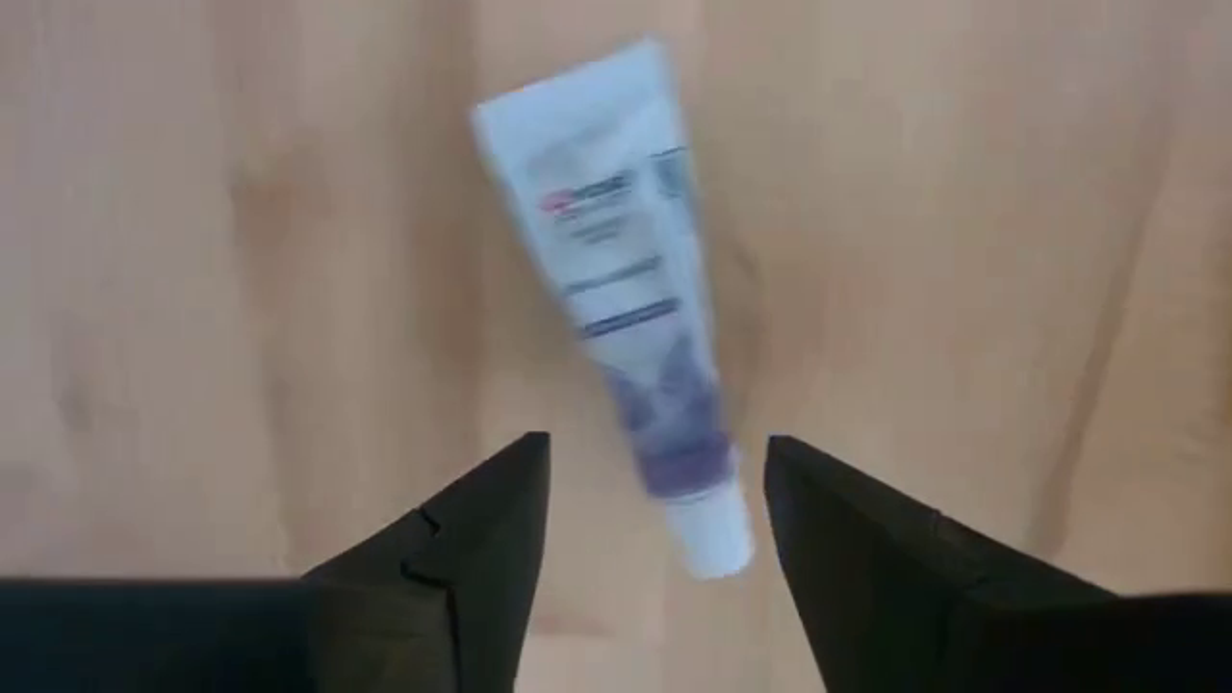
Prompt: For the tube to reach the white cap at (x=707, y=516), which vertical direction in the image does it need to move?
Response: down

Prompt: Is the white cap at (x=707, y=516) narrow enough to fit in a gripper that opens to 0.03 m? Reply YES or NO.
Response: YES

